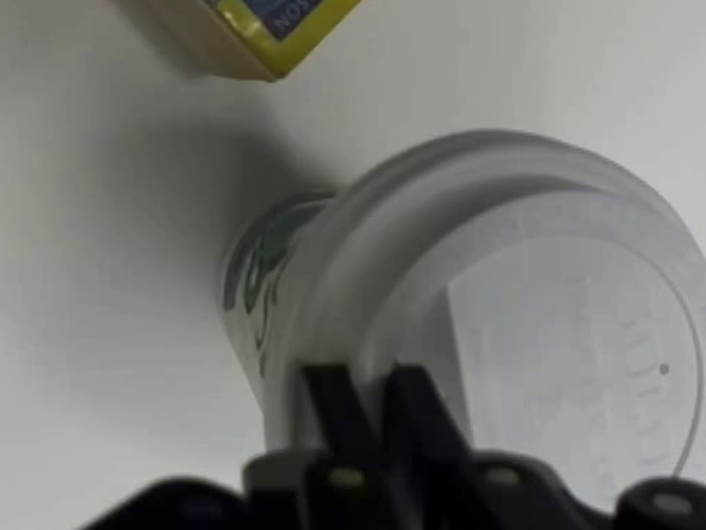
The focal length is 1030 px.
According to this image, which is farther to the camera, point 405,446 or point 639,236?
point 639,236

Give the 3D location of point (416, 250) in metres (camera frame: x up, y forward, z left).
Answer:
(0.002, 0.170, -0.010)

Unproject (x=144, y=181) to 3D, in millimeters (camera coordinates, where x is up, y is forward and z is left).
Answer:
(24, 289, 59)

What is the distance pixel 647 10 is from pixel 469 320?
19.0cm

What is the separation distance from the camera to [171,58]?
283 mm

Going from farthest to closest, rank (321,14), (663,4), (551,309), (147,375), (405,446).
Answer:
(663,4) → (147,375) → (321,14) → (551,309) → (405,446)

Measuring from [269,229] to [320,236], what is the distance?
95 millimetres

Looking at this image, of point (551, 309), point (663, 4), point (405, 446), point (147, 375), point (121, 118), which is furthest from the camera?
point (663, 4)

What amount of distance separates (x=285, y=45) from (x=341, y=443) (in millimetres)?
131

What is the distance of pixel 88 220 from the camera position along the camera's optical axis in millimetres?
286

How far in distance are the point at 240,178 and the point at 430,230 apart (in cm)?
13.7

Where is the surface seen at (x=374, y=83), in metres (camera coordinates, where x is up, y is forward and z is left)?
(0.052, 0.306, -0.005)

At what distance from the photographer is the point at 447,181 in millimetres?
176

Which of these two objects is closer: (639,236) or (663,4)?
(639,236)

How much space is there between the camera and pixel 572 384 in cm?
18.1

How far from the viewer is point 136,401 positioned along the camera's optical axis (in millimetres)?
305

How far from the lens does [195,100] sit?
0.947ft

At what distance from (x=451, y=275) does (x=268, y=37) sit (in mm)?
98

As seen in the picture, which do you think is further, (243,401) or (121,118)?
(243,401)

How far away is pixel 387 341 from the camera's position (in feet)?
0.56

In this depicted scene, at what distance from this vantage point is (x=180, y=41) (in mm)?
281

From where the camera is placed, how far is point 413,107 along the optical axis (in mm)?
312

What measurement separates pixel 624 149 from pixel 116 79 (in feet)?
0.52
